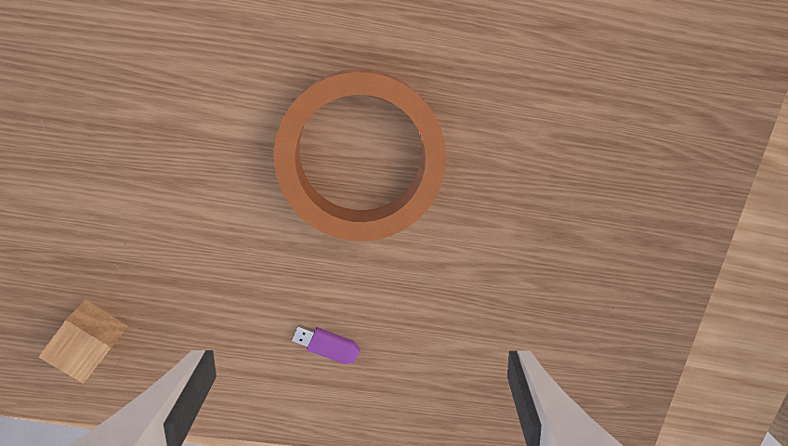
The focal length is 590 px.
The Euclidean distance from the gripper fingertips to the block is 0.283 metres.
The distance between the camera and the USB stick comes out to 0.398 metres.
I need to move sideways to line up with the roll of tape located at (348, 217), and the move is 0.022 metres to the left.
Lining my fingers up with the USB stick takes a sideways move of 0.040 metres to the left.
